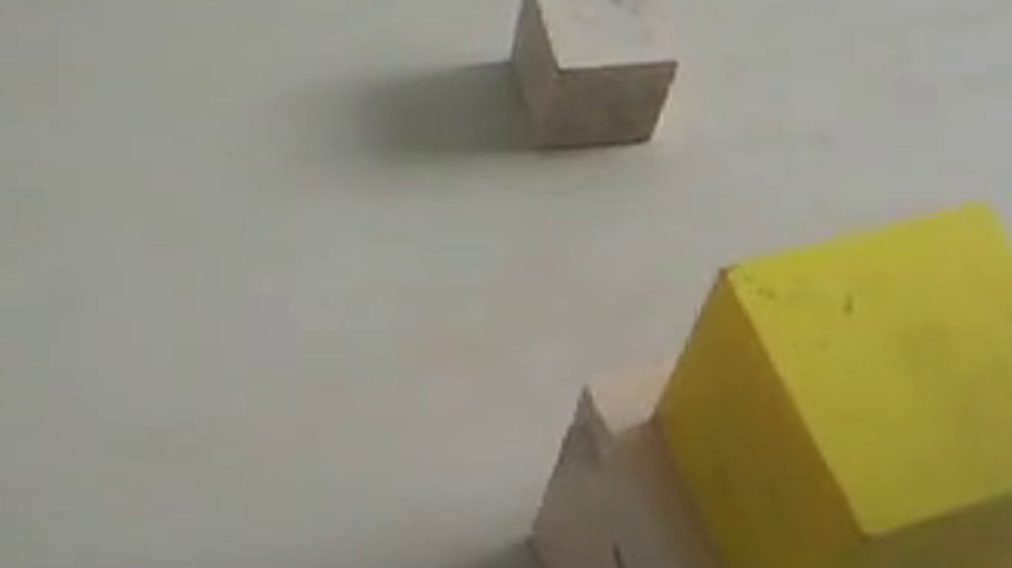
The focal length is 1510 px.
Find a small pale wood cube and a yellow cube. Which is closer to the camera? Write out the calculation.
Small pale wood cube: pixel (593, 54), depth ≈ 44.8 cm
Yellow cube: pixel (890, 424), depth ≈ 27.3 cm
Compare the depths: 27.3 < 44.8
Answer: yellow cube
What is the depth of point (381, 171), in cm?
46.4
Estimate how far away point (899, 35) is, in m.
0.531
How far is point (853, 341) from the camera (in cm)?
28.1
